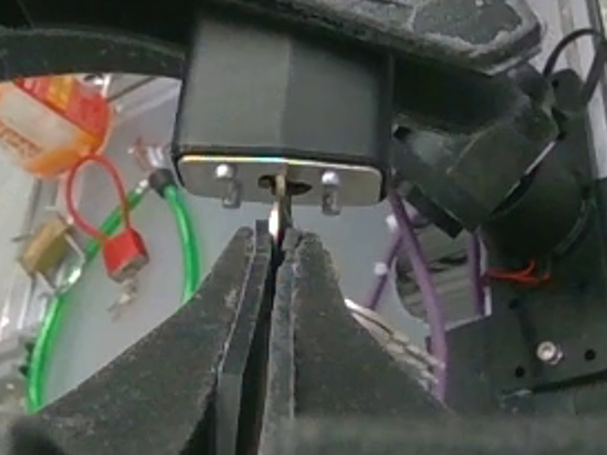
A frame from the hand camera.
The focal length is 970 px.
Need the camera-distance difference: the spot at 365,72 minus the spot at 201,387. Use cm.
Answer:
It's 6.3 cm farther away.
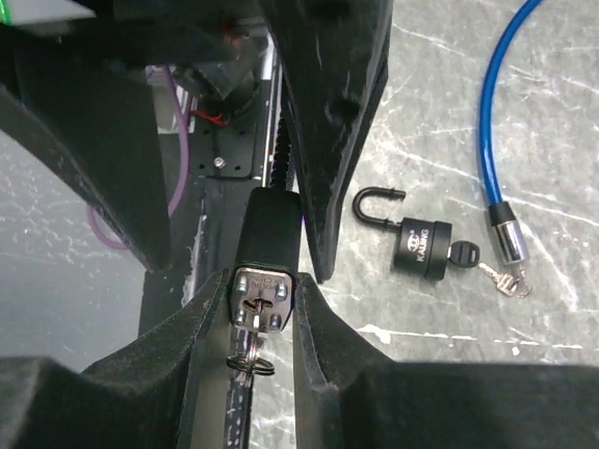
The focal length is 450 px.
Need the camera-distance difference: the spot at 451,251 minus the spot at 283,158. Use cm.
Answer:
It's 30.5 cm farther away.
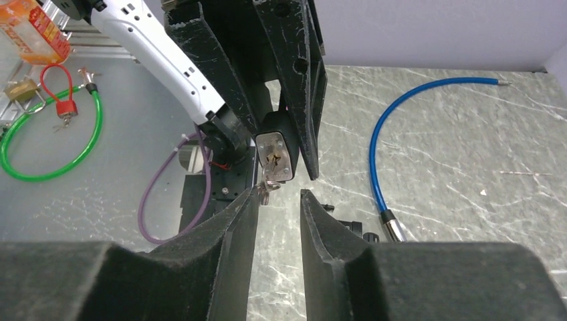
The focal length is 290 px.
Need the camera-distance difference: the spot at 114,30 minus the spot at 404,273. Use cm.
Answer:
It's 34.4 cm farther away.
